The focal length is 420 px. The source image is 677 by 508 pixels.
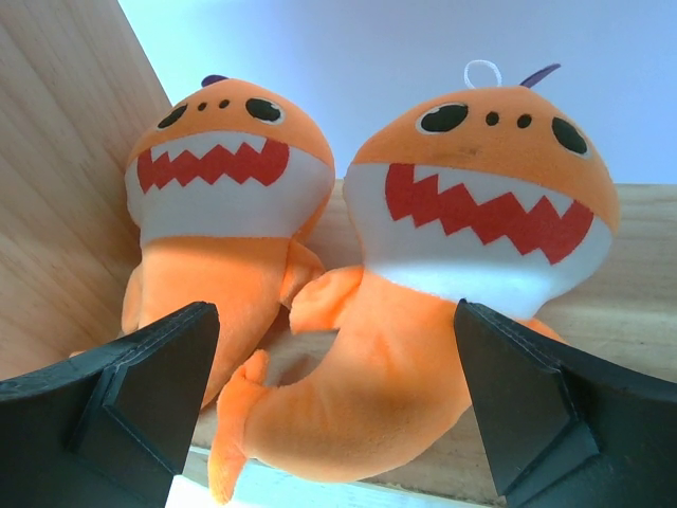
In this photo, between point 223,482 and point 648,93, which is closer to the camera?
point 223,482

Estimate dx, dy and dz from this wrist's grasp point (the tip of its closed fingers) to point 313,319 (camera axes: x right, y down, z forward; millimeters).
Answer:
(-8, 12, 43)

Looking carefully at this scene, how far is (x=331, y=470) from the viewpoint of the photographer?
15.2cm

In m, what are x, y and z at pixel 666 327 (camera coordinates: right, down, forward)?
(0.163, 0.037, 0.203)

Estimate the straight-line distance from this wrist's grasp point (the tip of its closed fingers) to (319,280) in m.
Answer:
0.048

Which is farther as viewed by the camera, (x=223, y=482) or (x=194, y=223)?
(x=194, y=223)

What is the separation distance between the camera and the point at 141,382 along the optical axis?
0.093m

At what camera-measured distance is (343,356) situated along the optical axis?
16.8cm

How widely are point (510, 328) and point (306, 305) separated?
10.2cm

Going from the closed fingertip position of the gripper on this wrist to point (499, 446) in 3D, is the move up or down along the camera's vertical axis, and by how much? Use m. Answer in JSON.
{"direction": "down", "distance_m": 0.033}

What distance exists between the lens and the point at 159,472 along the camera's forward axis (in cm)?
10.3

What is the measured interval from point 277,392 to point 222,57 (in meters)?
0.318

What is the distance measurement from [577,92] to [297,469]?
32.7cm

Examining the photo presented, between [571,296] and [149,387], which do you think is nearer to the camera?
[149,387]

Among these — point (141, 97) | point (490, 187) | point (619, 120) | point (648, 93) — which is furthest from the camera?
point (619, 120)

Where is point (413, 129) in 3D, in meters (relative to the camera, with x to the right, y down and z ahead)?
(0.033, -0.052, 0.177)

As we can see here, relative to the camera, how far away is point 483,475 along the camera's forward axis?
0.176 metres

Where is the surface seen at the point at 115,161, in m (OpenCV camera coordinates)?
(-0.131, -0.054, 0.246)

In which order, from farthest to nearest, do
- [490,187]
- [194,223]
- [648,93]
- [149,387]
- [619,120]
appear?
[619,120] → [648,93] → [194,223] → [490,187] → [149,387]

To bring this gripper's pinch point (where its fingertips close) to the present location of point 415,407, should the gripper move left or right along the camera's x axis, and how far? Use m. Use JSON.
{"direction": "right", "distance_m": 0.032}

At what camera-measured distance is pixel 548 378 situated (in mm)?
84

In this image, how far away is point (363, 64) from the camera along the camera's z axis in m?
0.338

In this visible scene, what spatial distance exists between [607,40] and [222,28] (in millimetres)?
293

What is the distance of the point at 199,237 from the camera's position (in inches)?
7.69

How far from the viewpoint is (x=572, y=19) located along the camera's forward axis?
27.3cm

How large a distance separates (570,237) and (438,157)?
0.058 m
